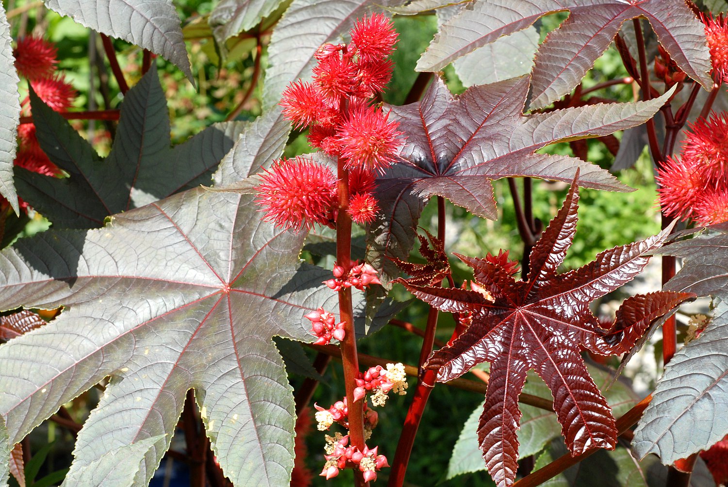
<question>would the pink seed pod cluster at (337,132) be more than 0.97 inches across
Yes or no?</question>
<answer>yes</answer>
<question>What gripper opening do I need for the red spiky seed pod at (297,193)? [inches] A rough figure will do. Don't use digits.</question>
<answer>one inch</answer>
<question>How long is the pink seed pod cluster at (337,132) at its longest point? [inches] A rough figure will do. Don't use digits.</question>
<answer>three inches</answer>
